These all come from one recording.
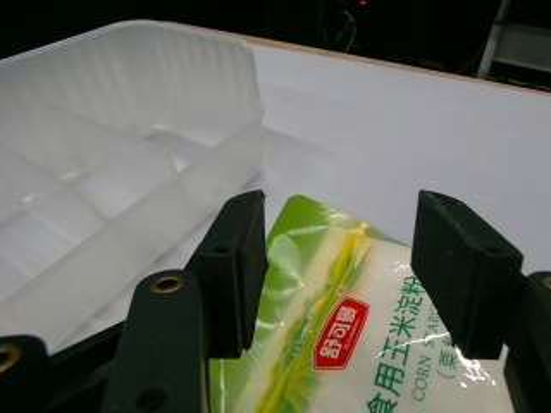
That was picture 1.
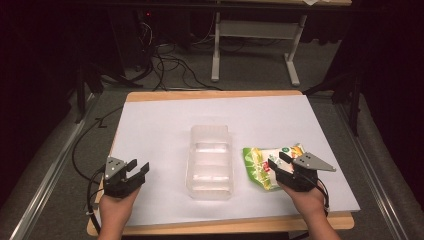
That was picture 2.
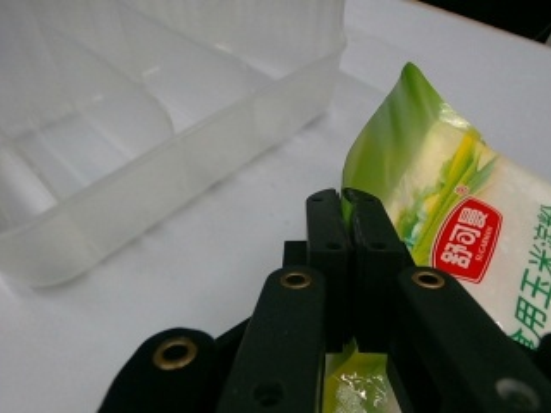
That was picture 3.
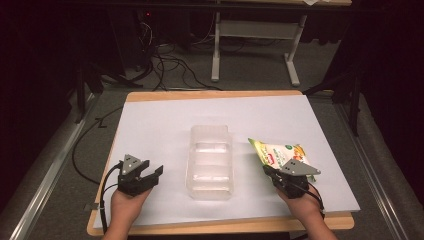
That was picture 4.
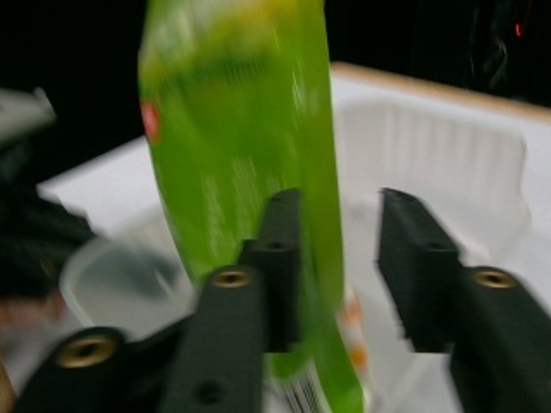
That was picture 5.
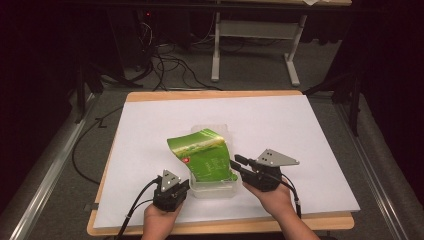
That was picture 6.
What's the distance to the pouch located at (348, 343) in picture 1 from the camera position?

Roughly 6 inches.

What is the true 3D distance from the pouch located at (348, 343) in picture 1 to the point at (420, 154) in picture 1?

roughly 7 inches

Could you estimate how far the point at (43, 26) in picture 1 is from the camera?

Somewhere near 45 inches.

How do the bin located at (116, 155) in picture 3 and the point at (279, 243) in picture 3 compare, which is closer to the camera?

The point at (279, 243) in picture 3, it seems.

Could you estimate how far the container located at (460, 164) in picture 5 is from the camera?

Around 9 inches.

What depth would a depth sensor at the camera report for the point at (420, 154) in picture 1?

About 12 inches.

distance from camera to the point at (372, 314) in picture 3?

About 3 inches from the camera.

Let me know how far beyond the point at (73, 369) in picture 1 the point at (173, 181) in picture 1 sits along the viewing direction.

Just about 6 inches.

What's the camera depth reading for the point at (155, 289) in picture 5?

I'd say 9 inches.

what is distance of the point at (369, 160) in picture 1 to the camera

I'd say 12 inches.

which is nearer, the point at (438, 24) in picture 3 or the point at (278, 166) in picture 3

Closer: the point at (278, 166) in picture 3

